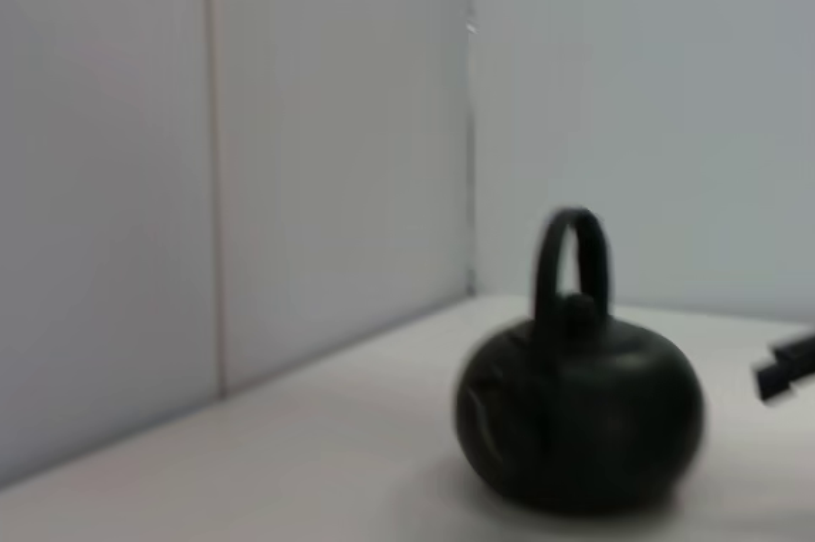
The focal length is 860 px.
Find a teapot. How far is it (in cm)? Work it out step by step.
Location: (578, 400)
Edges: (503, 329), (698, 444)
Apparent size = sqrt((698 - 503)^2 + (444 - 329)^2) = 226 px
True size: about 11.3 cm
Distance from the camera = focal length * true size / apparent size = 860 * 11.3 / 226 = 43.0 cm
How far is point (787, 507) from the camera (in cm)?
44.5
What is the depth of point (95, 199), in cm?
55.2
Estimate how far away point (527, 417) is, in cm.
40.9
